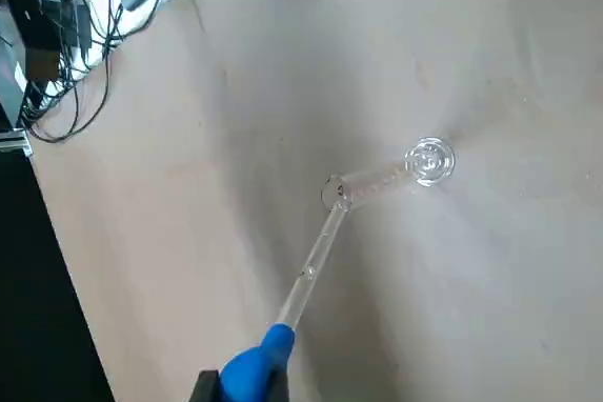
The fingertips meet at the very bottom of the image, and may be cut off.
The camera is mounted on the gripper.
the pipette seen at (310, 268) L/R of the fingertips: Right.
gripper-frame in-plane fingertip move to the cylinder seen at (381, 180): 120 millimeters right, 92 millimeters up.
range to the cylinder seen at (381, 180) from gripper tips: 301 millimeters.
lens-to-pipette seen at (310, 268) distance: 239 millimeters.
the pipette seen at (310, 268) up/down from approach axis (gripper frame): 32 millimeters up.
